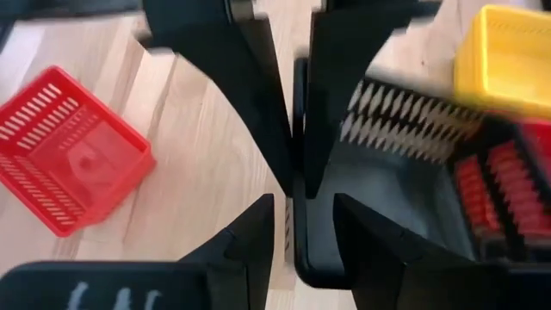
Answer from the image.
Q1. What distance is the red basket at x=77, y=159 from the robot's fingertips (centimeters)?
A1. 32.0 cm

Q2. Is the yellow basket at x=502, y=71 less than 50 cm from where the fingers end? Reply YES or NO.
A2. YES

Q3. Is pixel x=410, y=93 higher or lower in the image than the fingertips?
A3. higher

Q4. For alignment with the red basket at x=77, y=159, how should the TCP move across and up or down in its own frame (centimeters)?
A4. left: 24.0 cm, down: 6.0 cm

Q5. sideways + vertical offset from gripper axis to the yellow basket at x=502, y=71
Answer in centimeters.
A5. right: 27.4 cm, up: 3.4 cm

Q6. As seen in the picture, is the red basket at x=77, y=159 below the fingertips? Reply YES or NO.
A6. NO

